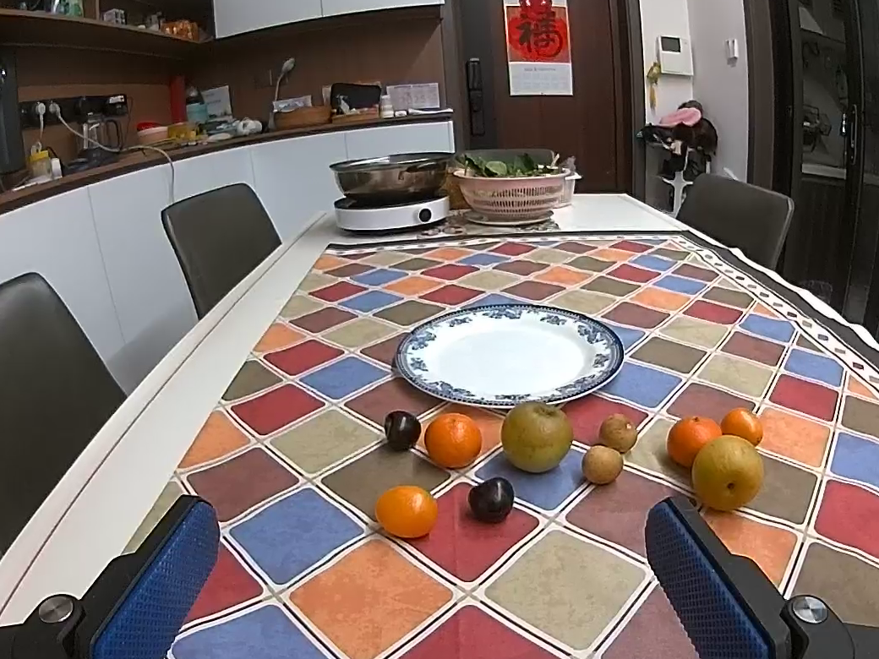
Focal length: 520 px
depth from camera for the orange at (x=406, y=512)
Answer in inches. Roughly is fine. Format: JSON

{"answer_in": 12}

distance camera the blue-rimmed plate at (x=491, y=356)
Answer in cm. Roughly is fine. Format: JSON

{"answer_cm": 51}

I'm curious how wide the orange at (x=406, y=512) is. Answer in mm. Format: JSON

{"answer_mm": 37}

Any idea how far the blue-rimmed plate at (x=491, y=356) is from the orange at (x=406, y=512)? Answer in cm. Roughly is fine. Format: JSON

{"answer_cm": 24}

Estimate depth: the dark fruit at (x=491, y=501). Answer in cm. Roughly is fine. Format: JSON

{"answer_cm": 30}

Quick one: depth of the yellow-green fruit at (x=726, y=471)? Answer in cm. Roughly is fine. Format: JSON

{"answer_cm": 27}

